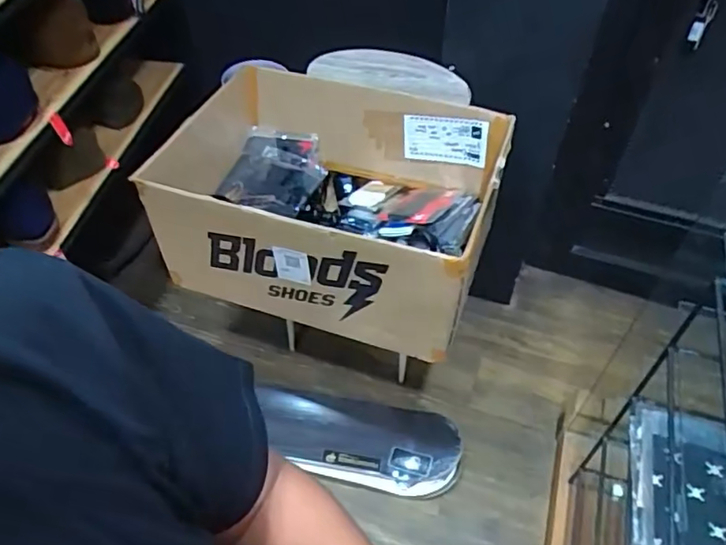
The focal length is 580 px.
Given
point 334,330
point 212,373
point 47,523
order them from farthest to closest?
point 334,330
point 212,373
point 47,523

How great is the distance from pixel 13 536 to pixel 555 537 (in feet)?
4.60

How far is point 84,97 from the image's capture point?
62.12 inches

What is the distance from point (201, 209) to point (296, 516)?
2.863 feet

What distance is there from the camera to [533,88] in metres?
1.31

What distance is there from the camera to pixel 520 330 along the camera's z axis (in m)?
1.80

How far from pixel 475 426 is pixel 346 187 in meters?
0.75

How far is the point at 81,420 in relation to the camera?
10.61 inches

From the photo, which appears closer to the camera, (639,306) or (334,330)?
(334,330)

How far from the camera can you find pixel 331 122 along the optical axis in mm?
1541

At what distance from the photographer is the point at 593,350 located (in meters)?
1.64

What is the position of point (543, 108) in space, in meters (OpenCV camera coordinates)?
(0.429, -0.389, 1.376)

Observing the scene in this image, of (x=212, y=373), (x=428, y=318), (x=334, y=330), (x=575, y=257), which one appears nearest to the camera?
(x=212, y=373)

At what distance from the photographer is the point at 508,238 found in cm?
184.0

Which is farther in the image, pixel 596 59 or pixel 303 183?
pixel 303 183

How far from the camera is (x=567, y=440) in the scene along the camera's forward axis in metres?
1.49

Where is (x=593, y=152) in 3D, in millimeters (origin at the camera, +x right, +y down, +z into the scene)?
(598, -311, 1506)

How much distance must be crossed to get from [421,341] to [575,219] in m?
0.77

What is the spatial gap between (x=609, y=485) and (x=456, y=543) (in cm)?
39.2

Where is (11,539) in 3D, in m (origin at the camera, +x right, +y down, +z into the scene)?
(-0.136, 0.103, 0.224)

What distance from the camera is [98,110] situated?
63.17 inches

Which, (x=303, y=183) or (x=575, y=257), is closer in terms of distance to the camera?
(x=303, y=183)

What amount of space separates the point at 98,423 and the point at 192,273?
3.648ft
